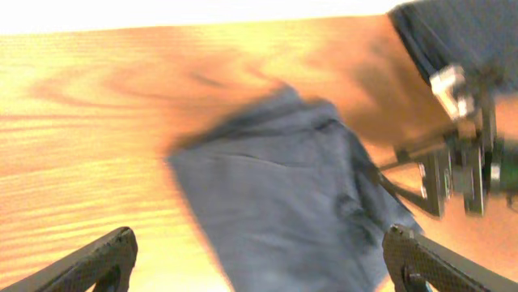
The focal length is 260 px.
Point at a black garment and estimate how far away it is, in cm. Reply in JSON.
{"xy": [295, 215], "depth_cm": 36.0}
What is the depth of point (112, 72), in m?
0.376
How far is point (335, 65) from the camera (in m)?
0.457
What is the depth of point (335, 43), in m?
0.474
